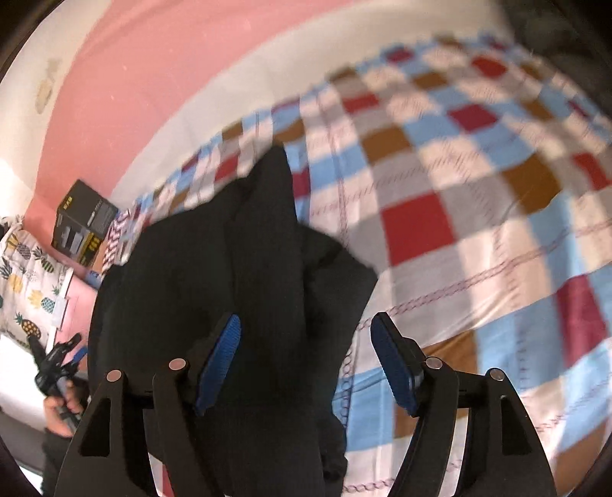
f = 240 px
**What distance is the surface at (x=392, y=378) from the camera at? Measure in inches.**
Approximately 3.1in.

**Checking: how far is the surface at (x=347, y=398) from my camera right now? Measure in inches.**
I'd say 6.5in.

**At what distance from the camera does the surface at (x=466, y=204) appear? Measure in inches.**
Approximately 7.7in.

